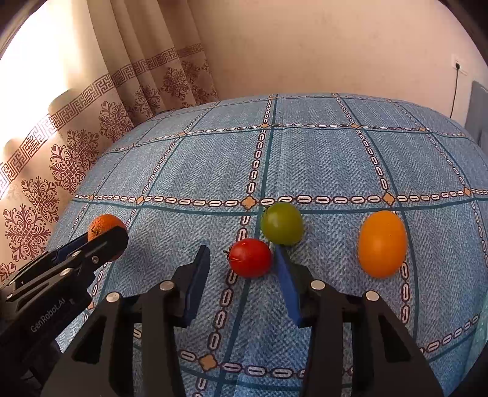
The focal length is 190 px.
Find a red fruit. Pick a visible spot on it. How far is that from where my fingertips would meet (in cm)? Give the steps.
Where the fingertips would meet: pixel (243, 253), depth ≈ 12.9 cm
Red fruit: pixel (249, 256), depth ≈ 10.8 cm
Forward = object depth - fingertip depth = 10.8 - 12.9 = -2.1 cm
Right of the fingertips ≈ 0.3 cm
Down from the fingertips ≈ -0.4 cm
Total distance = √(forward² + right² + down²) = √((-2.1)² + 0.3² + (-0.4)²) = 2.2 cm
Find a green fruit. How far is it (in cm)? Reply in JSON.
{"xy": [282, 222], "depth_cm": 11.3}
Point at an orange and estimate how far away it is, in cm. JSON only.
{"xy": [382, 244], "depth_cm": 8.3}
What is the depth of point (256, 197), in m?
0.16
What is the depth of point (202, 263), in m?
0.10
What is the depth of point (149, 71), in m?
0.50
